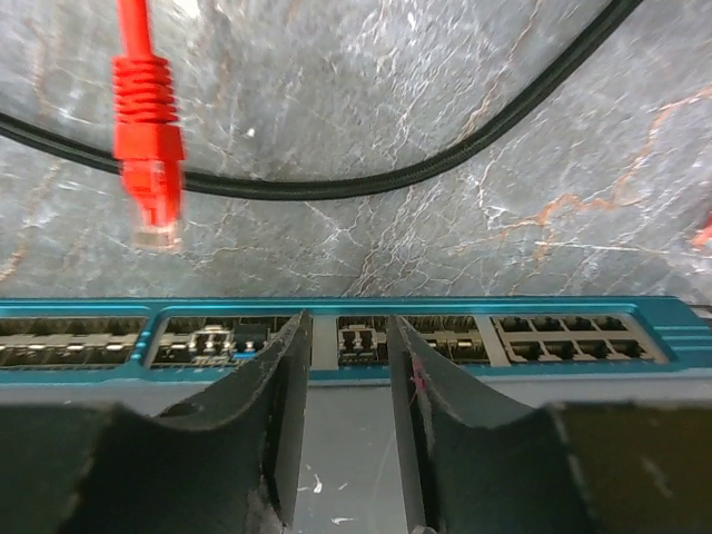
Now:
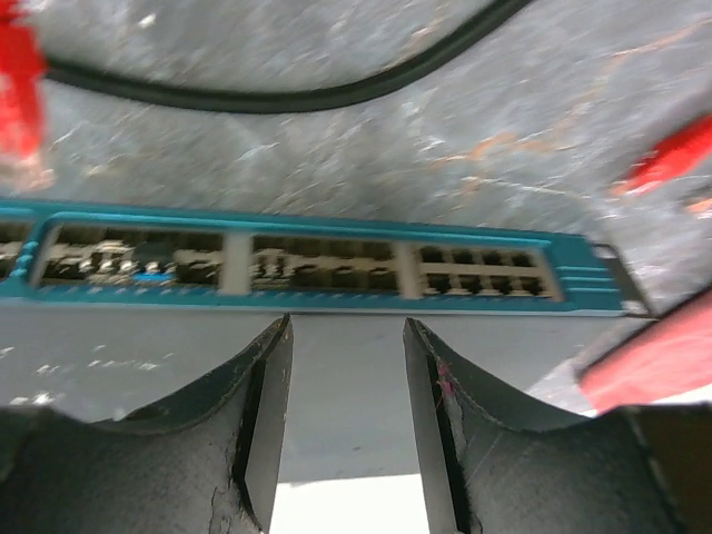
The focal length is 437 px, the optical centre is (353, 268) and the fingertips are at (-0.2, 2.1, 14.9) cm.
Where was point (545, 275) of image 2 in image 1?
[640, 337]
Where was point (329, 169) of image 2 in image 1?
[404, 246]
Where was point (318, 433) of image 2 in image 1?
out of view
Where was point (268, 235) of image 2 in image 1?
[352, 315]
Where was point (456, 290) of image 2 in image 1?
[546, 357]
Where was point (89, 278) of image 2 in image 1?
[194, 360]
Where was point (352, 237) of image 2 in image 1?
[431, 313]
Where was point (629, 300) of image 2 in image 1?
out of view
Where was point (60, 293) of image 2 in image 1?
[168, 374]
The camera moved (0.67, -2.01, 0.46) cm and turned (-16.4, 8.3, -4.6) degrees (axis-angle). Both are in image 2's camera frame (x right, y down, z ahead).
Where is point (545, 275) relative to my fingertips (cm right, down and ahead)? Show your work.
In image 1: (640, 337)
Lens distortion: small
Corrected for the turn = (640, 337) rotated by (16.4, -8.3, 4.6) degrees = (553, 229)
Disparity in y = 229 - 275 = -46 px
Pixels from centre = 229 - 268 = -39 px
Depth = (focal length * move down - pixels from centre * move ahead) / disparity = (437 * (-2.01) - (-39) * 0.46) / (-46) = (-878.37 - (-17.94)) / (-46) = -860.43 / (-46) = 18.7 cm
Right of the camera = (x - centre x) * depth / focal length = (545 - 353) * 18.7 / 437 = 8.2 cm
Down from the camera = (y - centre y) * depth / focal length = (275 - 268) * 18.7 / 437 = 0.3 cm
From the fingertips = (right, down, depth) - fingertips = (8.2, 0.3, 18.7) - (-0.2, 2.1, 14.9) = (8.4, -1.8, 3.8) cm
Is that point where the fingertips would close? no
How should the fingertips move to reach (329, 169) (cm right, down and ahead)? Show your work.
In image 1: (404, 246)
Lens distortion: small
Corrected for the turn = (404, 246) rotated by (16.4, -8.3, 4.6) degrees = (348, 118)
Disparity in y = 118 - 169 = -51 px
Pixels from centre = 118 - 268 = -150 px
Depth = (focal length * move down - pixels from centre * move ahead) / disparity = (437 * (-2.01) - (-150) * 0.46) / (-51) = (-878.37 - (-69)) / (-51) = -809.37 / (-51) = 15.9 cm
Right of the camera = (x - centre x) * depth / focal length = (329 - 353) * 15.9 / 437 = -0.9 cm
Down from the camera = (y - centre y) * depth / focal length = (169 - 268) * 15.9 / 437 = -3.6 cm
From the fingertips = (right, down, depth) - fingertips = (-0.9, -3.6, 15.9) - (-0.2, 2.1, 14.9) = (-0.7, -5.7, 1.0) cm
Is that point where the fingertips would close? no
